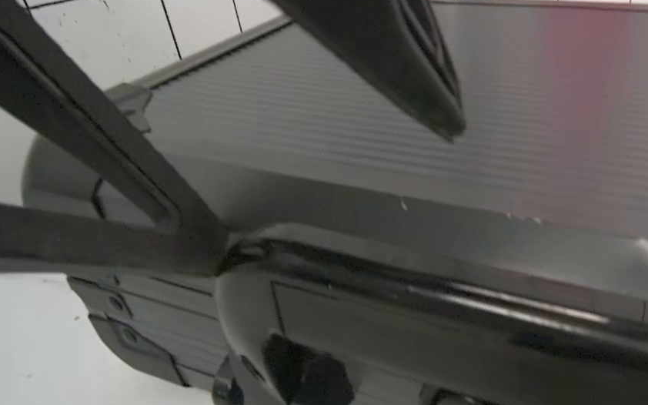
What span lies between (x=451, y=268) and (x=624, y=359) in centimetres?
3.6

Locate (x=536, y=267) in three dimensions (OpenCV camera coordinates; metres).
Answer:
(0.044, 0.012, 0.100)

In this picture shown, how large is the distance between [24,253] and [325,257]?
5.2 cm

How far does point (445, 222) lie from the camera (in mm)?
115

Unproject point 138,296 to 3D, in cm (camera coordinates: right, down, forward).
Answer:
(-5.7, 3.0, 19.0)

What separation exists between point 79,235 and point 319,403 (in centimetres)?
6.6

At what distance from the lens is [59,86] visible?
12.7 cm

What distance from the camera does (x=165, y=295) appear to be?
0.592 feet

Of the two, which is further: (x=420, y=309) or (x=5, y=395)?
(x=5, y=395)

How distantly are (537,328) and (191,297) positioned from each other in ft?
0.38

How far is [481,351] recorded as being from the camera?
3.56 inches

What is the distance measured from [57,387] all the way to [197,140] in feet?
0.43

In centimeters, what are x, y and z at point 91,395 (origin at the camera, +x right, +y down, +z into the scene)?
(-8.8, 7.3, 23.3)

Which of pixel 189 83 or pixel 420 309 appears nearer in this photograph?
pixel 420 309

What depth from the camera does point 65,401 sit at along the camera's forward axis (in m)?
0.23

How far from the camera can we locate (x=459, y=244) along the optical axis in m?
0.11

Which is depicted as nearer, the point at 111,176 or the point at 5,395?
the point at 111,176

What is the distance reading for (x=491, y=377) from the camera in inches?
3.61

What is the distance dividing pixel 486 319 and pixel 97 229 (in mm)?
80

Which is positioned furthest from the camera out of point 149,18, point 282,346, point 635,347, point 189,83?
point 149,18

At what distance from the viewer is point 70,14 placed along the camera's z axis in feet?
1.35

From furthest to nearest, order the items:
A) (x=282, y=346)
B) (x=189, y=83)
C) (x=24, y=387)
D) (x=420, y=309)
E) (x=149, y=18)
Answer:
(x=149, y=18) → (x=24, y=387) → (x=189, y=83) → (x=282, y=346) → (x=420, y=309)

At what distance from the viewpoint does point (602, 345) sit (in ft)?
0.25
